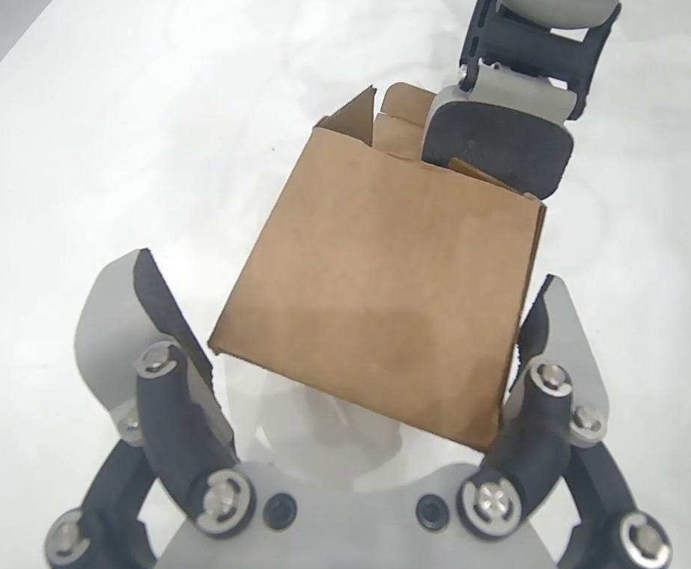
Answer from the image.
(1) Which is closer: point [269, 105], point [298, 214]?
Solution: point [298, 214]
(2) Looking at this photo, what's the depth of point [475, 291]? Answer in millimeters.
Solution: 103
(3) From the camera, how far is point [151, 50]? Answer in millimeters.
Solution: 237
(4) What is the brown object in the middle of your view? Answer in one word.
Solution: Box
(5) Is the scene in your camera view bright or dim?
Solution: The scene is brightly lit, with a pale, almost washed-out surface.
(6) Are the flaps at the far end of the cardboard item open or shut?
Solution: Open
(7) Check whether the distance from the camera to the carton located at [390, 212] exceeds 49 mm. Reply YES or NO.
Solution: YES
